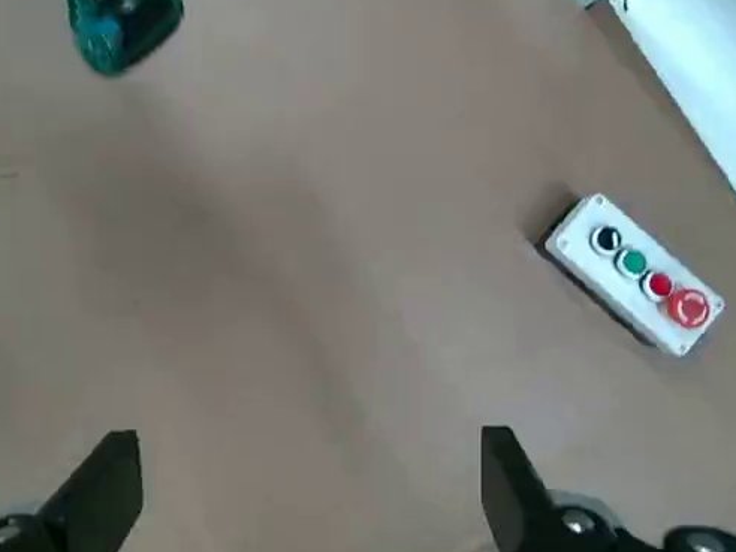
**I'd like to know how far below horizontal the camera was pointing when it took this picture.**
87°

